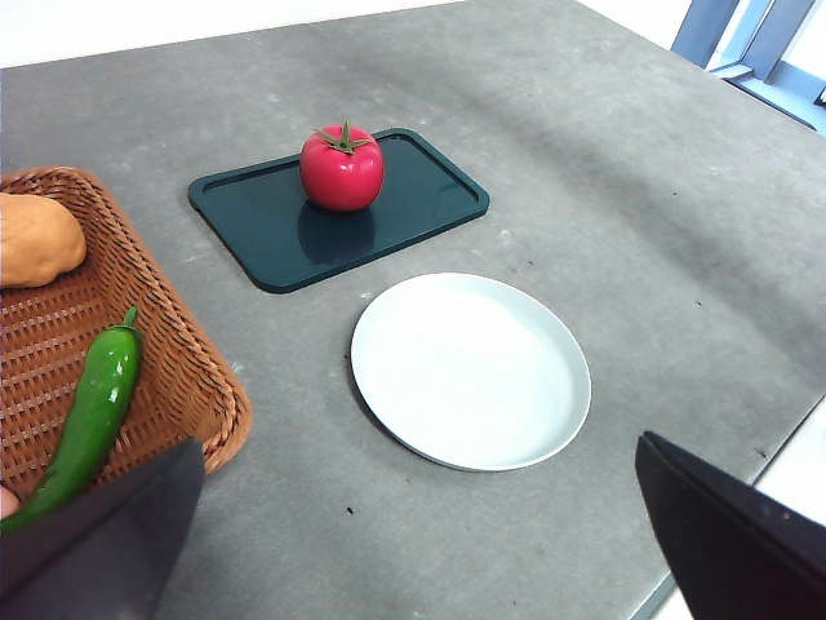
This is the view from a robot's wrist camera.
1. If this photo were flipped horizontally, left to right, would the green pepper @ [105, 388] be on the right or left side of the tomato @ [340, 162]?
right
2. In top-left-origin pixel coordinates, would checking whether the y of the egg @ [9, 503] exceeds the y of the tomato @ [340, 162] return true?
yes
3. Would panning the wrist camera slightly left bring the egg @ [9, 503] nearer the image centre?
yes
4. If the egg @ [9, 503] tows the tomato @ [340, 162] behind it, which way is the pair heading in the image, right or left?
left
